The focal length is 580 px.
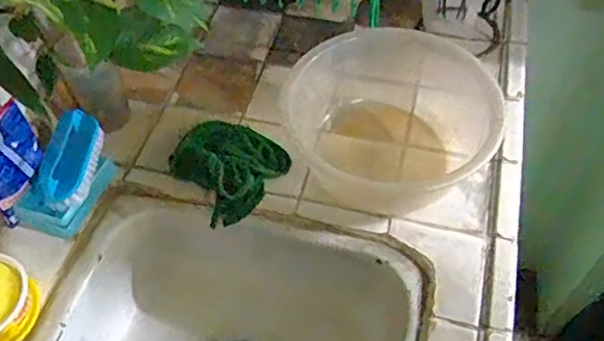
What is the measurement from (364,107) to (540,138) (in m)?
0.395

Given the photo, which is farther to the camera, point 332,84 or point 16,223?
point 332,84

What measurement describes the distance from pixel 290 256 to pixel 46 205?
0.280m

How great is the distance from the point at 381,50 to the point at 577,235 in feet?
1.847

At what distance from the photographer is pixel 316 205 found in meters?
0.681

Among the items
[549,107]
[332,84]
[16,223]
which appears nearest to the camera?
[16,223]

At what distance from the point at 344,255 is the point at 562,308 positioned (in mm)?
627

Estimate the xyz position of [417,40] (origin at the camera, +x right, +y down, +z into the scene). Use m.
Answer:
(0.143, -0.162, 0.725)

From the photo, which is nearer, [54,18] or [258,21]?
[54,18]

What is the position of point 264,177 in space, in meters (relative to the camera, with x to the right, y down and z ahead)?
(-0.046, 0.008, 0.709)

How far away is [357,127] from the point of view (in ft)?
2.448

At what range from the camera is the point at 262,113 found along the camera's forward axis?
779 mm

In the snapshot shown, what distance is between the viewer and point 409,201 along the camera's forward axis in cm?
61.8

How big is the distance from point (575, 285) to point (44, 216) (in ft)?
2.988

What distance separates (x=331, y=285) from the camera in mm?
701

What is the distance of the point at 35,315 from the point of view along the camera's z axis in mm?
607

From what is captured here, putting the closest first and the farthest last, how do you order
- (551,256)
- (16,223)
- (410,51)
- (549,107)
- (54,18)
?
1. (54,18)
2. (16,223)
3. (410,51)
4. (549,107)
5. (551,256)

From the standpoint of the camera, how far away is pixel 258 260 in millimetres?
703

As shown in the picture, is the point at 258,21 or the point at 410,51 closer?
the point at 410,51

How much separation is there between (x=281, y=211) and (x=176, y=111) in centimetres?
22.0

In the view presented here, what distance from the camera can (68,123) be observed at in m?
0.674

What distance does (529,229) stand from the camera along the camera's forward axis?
1.060 metres

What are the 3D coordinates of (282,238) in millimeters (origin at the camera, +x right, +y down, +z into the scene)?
(-23, 79, 673)
